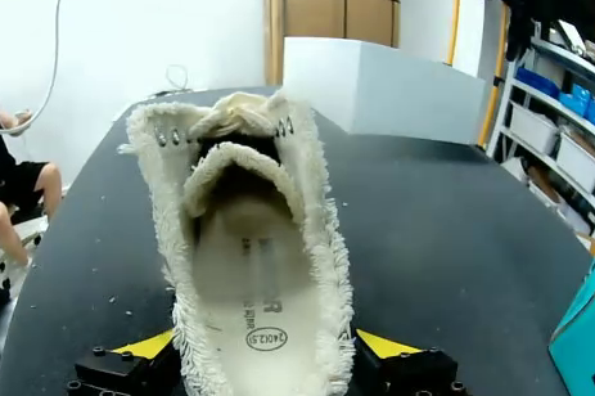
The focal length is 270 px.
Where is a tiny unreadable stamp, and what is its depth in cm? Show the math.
Position in the image: (267, 337)
Edge pixels: (246, 339), (287, 339)
Size in the image = 287 - 246 = 41 px
Physical size ≈ 1.7 cm
Depth = focal length * physical size / size in the image = 270 * 1.7 / 41 = 11.2 cm
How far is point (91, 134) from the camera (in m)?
1.322
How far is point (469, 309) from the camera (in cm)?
14.2
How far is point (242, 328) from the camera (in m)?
0.112
